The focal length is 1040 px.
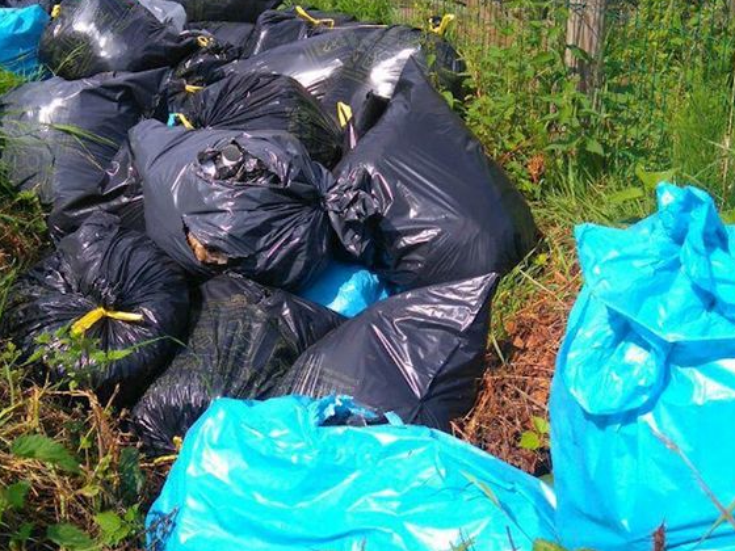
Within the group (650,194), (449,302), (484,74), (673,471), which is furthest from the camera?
(484,74)

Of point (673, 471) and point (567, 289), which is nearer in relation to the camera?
point (673, 471)

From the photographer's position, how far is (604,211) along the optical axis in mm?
3059

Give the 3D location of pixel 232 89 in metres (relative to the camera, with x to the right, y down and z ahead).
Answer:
(-0.42, -0.58, 3.23)

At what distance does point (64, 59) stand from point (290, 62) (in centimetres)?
85

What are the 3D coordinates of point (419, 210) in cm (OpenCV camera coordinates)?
(13, -17, 269)

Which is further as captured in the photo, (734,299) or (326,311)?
(326,311)

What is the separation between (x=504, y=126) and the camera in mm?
3435

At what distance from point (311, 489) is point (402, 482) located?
17cm

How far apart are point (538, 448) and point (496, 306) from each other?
550 millimetres

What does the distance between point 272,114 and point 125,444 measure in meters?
1.14

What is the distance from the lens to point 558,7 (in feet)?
11.3

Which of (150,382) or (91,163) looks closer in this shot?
(150,382)

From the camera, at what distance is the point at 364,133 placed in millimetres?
3077

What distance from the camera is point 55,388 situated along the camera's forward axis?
7.58ft

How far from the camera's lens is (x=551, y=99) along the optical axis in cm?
333

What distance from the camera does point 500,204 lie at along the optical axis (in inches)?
109

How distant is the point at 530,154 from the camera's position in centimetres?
341

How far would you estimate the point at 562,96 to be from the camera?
10.9 feet

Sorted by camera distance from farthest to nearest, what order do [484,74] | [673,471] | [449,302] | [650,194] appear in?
[484,74]
[650,194]
[449,302]
[673,471]

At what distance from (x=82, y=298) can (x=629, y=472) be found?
147 cm

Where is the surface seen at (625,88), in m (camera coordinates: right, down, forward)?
(0.85, -0.62, 3.45)

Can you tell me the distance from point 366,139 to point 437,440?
1185 millimetres
